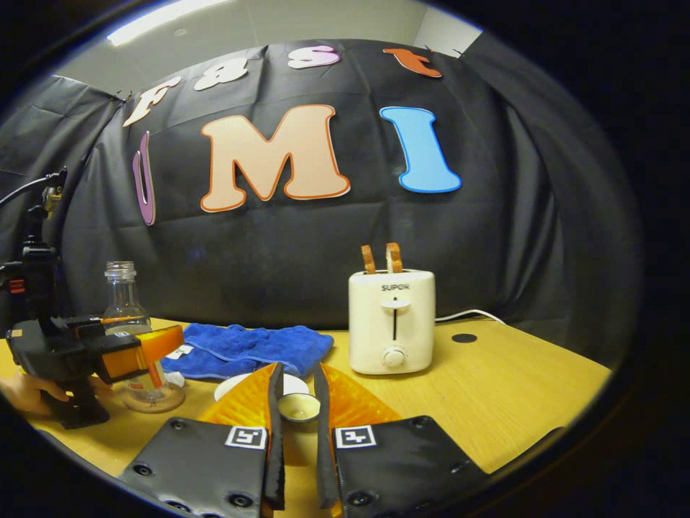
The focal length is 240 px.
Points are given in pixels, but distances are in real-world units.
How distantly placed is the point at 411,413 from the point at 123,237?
0.974 meters

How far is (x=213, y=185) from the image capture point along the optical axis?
50.5cm

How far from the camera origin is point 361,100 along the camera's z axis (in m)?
0.516

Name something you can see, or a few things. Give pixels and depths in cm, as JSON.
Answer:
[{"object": "coaster", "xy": [157, 404], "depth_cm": 15.4}, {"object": "blue cloth", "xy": [250, 346], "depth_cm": 35.8}, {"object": "bottle", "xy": [123, 309], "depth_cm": 15.6}, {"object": "small teacup lid", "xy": [299, 407], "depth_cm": 10.1}, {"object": "white toaster", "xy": [391, 319], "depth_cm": 30.0}]

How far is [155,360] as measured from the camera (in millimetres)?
137

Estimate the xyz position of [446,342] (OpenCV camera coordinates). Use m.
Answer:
(0.224, 0.193, 0.426)

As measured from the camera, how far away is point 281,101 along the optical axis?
508 mm

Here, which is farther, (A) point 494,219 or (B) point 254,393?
(A) point 494,219

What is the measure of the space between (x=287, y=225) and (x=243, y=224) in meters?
0.115

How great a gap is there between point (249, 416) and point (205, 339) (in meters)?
0.429

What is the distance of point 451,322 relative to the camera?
54.6 centimetres

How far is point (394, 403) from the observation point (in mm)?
231

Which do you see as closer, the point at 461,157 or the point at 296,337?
the point at 296,337

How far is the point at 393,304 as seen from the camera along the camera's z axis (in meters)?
0.295

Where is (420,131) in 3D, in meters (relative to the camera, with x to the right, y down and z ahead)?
(0.227, -0.390, 0.516)

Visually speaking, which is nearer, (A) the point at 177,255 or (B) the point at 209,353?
(B) the point at 209,353

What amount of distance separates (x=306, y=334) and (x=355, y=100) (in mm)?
702

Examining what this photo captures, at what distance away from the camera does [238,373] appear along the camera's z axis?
279mm
